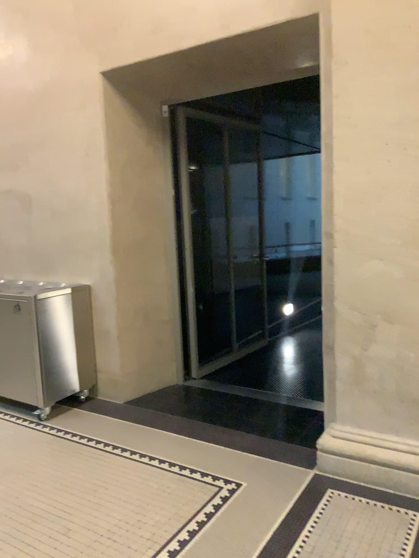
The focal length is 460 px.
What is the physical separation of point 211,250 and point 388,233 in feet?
7.53

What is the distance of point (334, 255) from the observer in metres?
2.68

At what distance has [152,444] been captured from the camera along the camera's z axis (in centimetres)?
318

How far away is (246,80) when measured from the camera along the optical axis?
3.48 metres

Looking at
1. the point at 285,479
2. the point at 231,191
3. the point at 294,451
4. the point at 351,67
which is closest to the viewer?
the point at 351,67

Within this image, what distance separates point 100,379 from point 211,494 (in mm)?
1796

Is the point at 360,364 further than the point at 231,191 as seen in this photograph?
No

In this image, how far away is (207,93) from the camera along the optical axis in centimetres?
379

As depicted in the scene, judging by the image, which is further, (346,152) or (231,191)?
(231,191)

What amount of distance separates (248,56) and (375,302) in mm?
1887

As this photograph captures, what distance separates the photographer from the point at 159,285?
13.6ft

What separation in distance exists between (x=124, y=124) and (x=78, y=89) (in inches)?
19.6

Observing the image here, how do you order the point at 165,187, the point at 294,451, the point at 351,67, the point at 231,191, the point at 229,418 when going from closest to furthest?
the point at 351,67 < the point at 294,451 < the point at 229,418 < the point at 165,187 < the point at 231,191

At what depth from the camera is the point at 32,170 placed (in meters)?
4.24

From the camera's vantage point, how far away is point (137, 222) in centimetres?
388

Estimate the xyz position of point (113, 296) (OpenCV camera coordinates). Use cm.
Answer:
(-79, 20, 387)

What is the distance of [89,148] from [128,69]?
70cm

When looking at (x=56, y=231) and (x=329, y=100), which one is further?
(x=56, y=231)

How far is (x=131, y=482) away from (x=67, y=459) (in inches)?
21.0

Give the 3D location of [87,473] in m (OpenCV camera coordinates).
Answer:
(-0.74, 1.22, 2.84)

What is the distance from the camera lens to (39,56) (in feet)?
13.2

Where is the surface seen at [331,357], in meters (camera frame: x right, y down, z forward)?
(0.74, 0.51, 2.79)

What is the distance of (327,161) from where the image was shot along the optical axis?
8.90 feet
